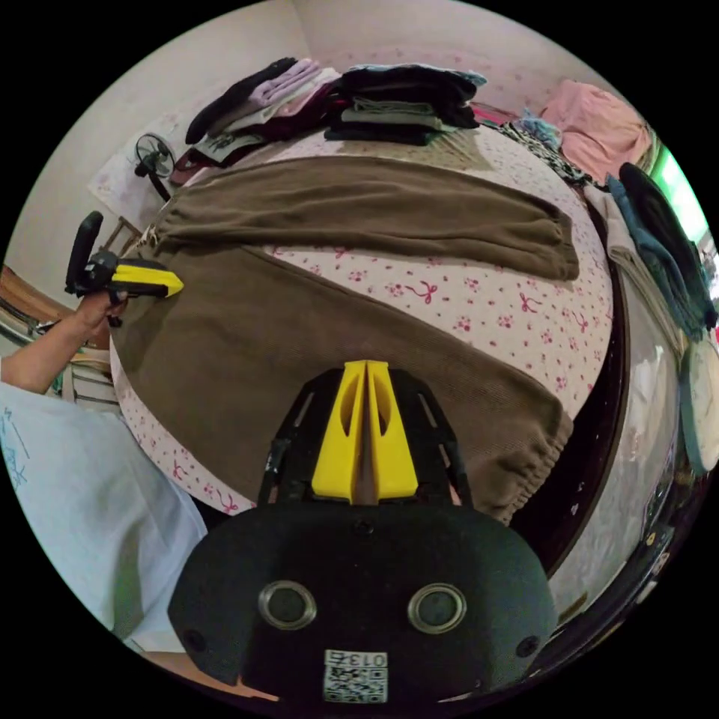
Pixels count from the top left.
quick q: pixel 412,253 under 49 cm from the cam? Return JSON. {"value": true}
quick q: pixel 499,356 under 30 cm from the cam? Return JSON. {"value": true}
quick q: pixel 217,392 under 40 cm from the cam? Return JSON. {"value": true}
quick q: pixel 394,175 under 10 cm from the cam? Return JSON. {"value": false}
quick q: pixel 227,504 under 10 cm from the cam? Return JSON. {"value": false}
